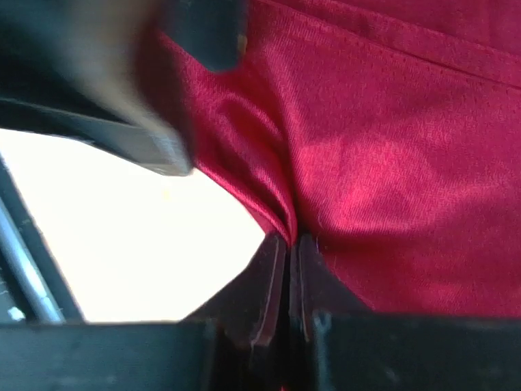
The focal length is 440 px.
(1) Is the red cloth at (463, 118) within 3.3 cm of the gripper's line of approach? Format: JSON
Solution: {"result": false}
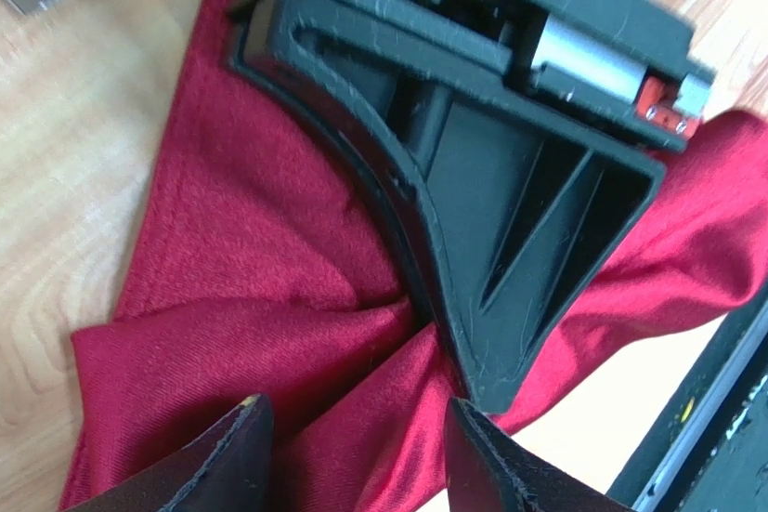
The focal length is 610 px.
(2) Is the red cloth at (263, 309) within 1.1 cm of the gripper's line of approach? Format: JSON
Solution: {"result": false}
